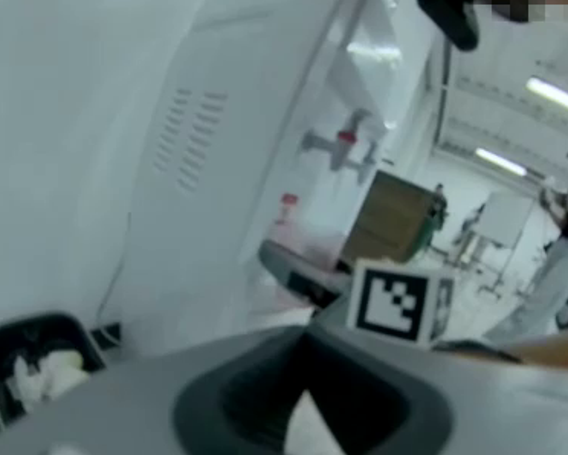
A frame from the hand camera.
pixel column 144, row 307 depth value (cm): 37
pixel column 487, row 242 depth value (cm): 350
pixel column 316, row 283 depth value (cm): 22
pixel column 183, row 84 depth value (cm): 28
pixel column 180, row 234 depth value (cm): 28
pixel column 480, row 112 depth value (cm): 298
